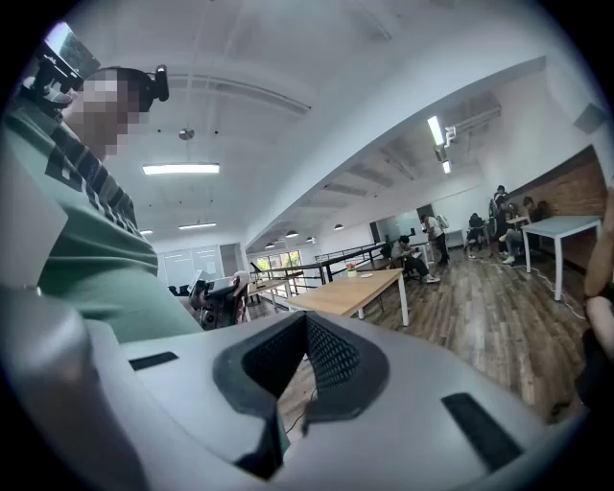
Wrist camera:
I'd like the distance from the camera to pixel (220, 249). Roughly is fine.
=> around 558cm
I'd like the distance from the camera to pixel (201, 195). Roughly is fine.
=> around 404cm
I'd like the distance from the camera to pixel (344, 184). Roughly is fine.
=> around 615cm
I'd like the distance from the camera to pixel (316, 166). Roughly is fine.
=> around 205cm
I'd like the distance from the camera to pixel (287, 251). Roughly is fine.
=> around 743cm
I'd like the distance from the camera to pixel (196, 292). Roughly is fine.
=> around 29cm
